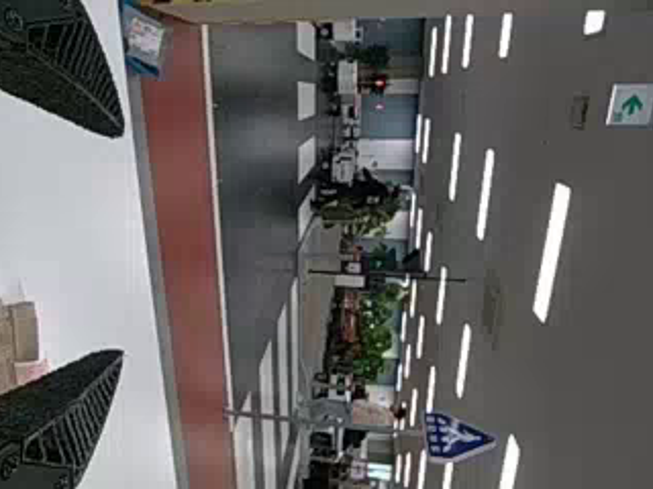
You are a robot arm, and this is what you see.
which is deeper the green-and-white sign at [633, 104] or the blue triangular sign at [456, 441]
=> blue triangular sign
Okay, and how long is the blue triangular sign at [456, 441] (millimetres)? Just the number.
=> 500
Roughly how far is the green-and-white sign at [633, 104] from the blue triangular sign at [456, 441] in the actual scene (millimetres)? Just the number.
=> 2398
